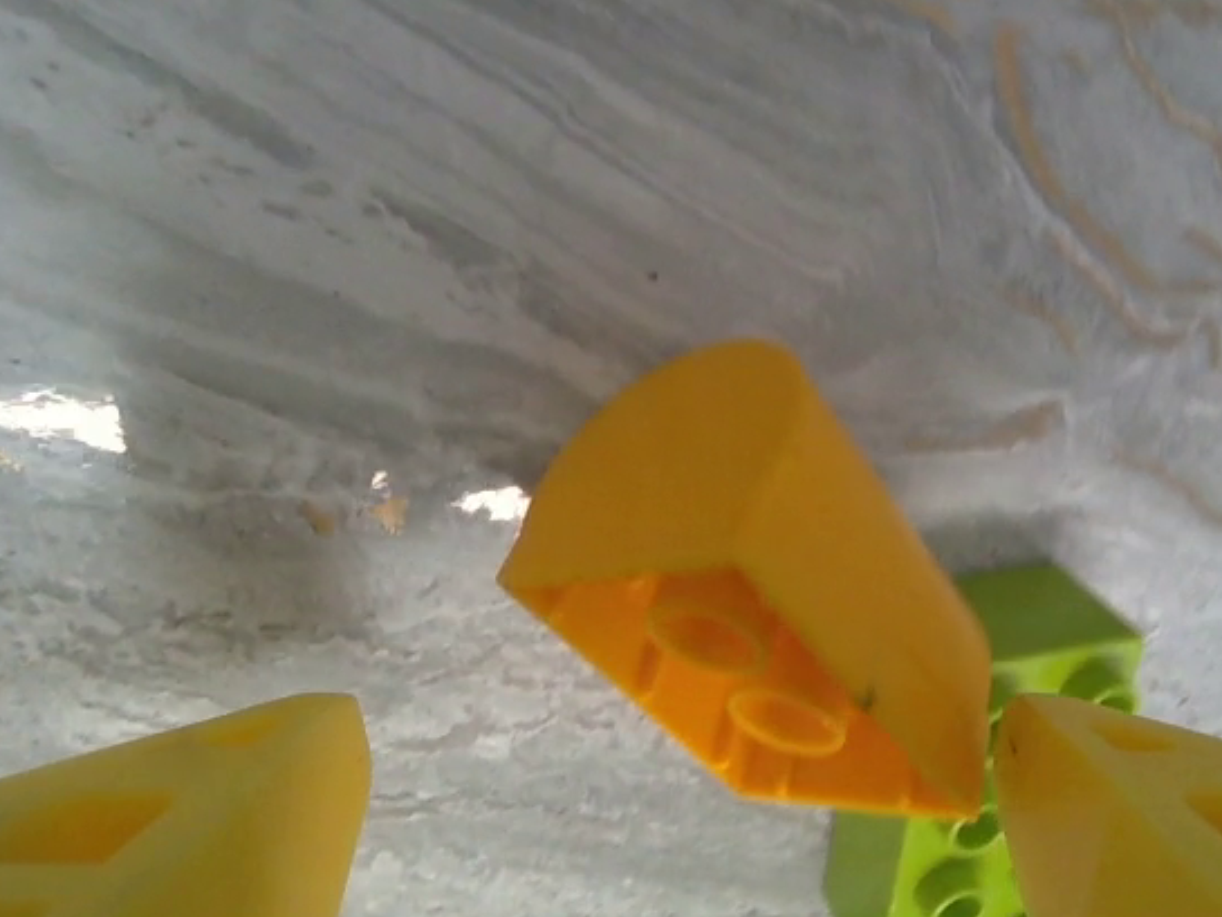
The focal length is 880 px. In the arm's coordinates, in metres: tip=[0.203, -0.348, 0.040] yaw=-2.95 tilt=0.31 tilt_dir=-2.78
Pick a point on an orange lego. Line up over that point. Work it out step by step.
Orange lego: at (714, 545)
Going straight down, the gripper lands at: (666, 710)
Error right in the picture ≈ 0.001 m
Error up in the picture ≈ 0.029 m
Picture right, in the arm's axes = (cos(yaw), sin(yaw)) = (cos(-2.95), sin(-2.95)) = (-0.982, -0.190)
Picture up, in the arm's axes = (-sin(yaw), cos(yaw)) = (0.190, -0.982)
Move = error right × picture right + error up × picture up = 0.001 × (-0.982, -0.190) + 0.029 × (0.190, -0.982) = (0.005, -0.029) m
New position = tip + move = (0.203, -0.348) + (0.005, -0.029) = (0.208, -0.377) m
Distance to move = √(0.005² + (-0.029)²) = 0.029 m
Lined up already (within 0.02 m)? 0.029 ≥ 0.02, so no
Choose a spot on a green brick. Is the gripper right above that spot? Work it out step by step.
Green brick: at (909, 882)
Going straight down, the gripper lands at: (666, 710)
Error right in the picture ≈ 0.035 m
Error up in the picture ≈ -0.040 m
Picture right, in the arm's axes = (cos(yaw), sin(yaw)) = (cos(-2.95), sin(-2.95)) = (-0.982, -0.190)
Picture up, in the arm's axes = (-sin(yaw), cos(yaw)) = (0.190, -0.982)
Move = error right × picture right + error up × picture up = 0.035 × (-0.982, -0.190) + (-0.040) × (0.190, -0.982) = (-0.042, 0.033) m
New position = tip + move = (0.203, -0.348) + (-0.042, 0.033) = (0.161, -0.315) m
Distance to move = √((-0.042)² + 0.033²) = 0.053 m
Lined up (within 0.02 m)? 0.053 ≥ 0.02, so no
